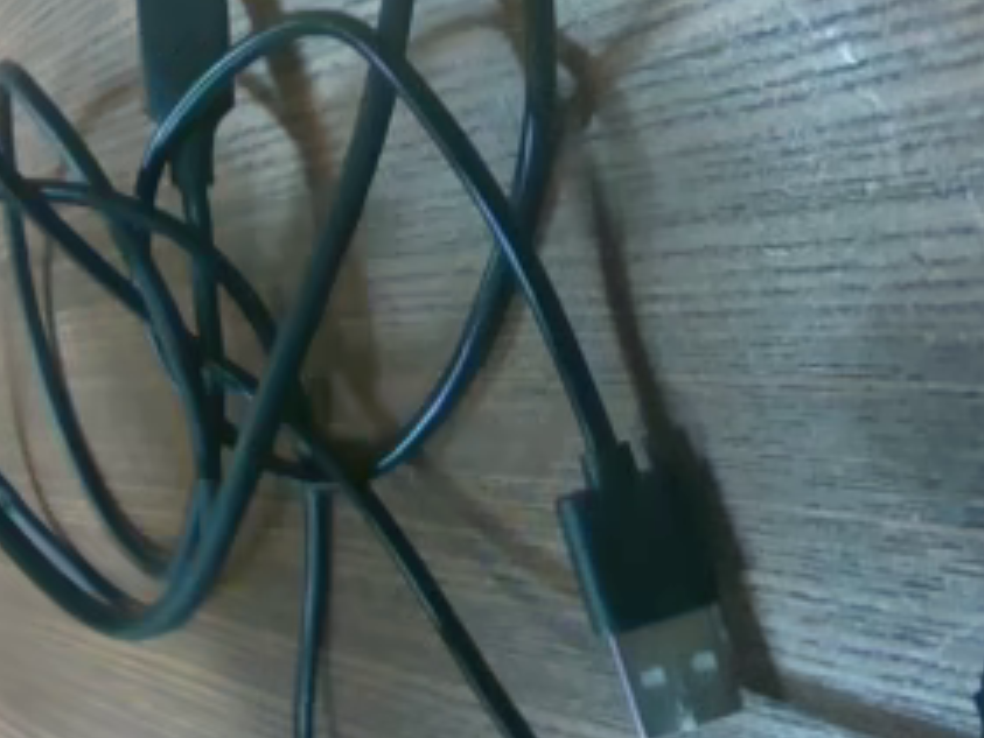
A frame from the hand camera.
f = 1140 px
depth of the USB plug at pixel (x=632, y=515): 13.1 centimetres
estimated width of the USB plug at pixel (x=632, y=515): 1.4 centimetres
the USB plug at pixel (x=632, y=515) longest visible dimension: 3.2 centimetres
